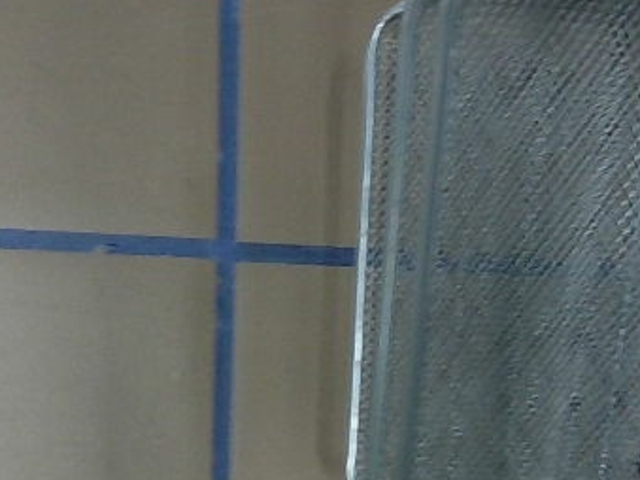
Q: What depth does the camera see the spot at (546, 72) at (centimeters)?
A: 41.4 cm
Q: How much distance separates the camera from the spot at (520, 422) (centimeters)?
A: 44.2 cm
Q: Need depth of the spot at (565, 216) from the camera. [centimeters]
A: 42.6 cm
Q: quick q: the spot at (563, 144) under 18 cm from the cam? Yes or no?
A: No
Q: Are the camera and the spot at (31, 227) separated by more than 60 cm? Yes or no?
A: No
